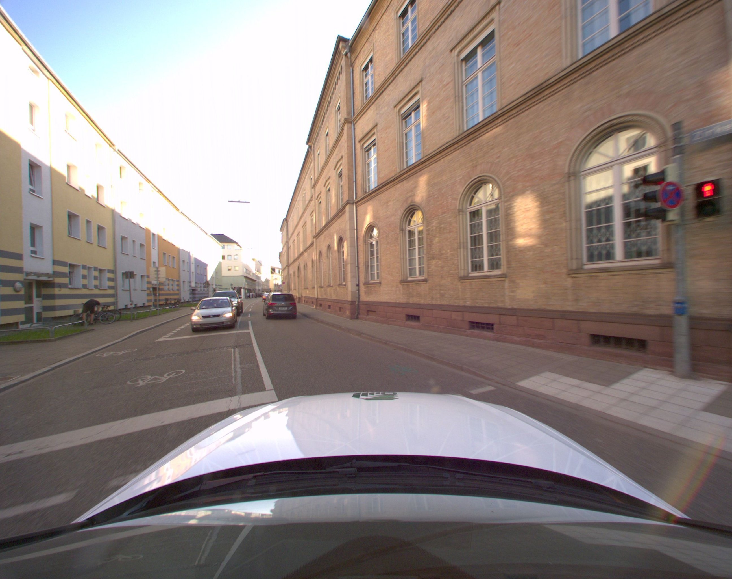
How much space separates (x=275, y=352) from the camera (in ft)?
23.5

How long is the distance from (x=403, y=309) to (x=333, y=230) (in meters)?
8.67

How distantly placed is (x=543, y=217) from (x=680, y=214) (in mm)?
2166

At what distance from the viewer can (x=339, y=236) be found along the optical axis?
16080 mm

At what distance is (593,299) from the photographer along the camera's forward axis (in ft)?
18.4

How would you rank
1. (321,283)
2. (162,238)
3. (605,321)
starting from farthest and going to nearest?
(162,238)
(321,283)
(605,321)

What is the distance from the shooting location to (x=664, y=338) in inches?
183

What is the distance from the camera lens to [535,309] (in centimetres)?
655

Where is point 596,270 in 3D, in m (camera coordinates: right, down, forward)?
(4.52, -0.35, 5.49)

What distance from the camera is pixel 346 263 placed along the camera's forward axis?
1490 cm

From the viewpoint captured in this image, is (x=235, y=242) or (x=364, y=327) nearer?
(x=364, y=327)

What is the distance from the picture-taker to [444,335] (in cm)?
832

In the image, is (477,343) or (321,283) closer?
(477,343)

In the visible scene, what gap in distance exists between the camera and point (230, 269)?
77.5 meters

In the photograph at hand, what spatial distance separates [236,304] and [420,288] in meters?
8.89

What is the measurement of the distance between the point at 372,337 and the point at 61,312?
16.3 metres

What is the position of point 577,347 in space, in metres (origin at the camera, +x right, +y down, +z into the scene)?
(4.30, 1.23, 5.70)

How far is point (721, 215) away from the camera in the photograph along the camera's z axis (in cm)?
417

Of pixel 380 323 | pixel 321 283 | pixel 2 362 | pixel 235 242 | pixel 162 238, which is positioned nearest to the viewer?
pixel 2 362

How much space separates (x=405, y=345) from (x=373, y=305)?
18.0ft

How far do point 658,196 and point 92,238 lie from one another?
25103 mm

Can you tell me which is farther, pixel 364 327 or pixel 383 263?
pixel 383 263

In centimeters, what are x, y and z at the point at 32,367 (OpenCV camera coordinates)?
(-816, 188, 659)
